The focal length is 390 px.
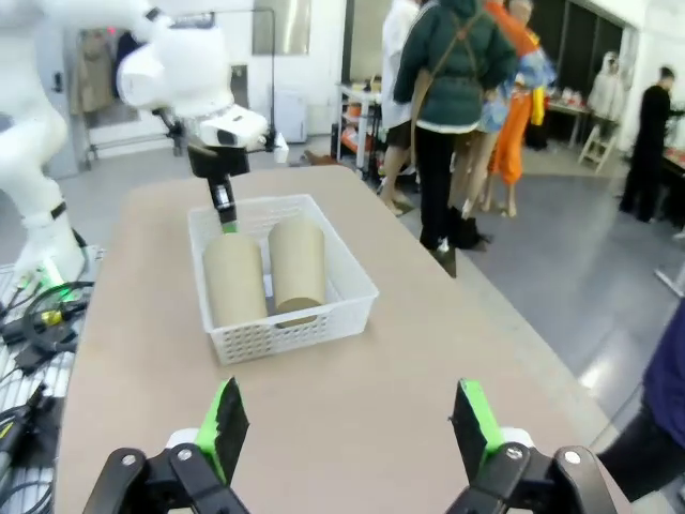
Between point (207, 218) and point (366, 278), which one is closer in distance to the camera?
point (366, 278)

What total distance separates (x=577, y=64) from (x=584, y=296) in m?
4.121

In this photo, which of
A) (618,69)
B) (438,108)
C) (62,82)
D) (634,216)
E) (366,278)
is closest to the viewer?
(366,278)

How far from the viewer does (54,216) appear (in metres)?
0.675

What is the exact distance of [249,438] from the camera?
0.378 metres

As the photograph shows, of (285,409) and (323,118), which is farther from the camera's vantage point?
(323,118)

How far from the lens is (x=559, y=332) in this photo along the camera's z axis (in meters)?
1.786

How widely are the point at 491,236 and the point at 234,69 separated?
110.11 inches

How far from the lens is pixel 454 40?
4.930 ft

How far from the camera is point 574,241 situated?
2576 mm

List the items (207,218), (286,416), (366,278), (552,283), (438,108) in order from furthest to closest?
(552,283), (438,108), (207,218), (366,278), (286,416)

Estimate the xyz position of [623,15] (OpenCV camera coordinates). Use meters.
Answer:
(3.953, -3.610, 3.572)

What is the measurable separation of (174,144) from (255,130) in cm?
349.4

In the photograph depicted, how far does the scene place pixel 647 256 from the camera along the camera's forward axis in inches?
98.28

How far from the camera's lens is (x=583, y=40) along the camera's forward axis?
3.982 m

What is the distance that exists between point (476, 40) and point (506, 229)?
1.455m

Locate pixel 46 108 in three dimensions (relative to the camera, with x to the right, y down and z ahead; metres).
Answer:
(-0.626, -0.342, 0.598)

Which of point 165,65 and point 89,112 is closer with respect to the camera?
point 165,65

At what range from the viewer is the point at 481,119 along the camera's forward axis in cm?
195.5

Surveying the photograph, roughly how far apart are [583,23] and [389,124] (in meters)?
4.223

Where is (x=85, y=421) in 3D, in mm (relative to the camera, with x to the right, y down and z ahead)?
(-301, 175, 360)

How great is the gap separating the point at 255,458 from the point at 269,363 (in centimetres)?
13.2

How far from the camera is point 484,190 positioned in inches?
111.11
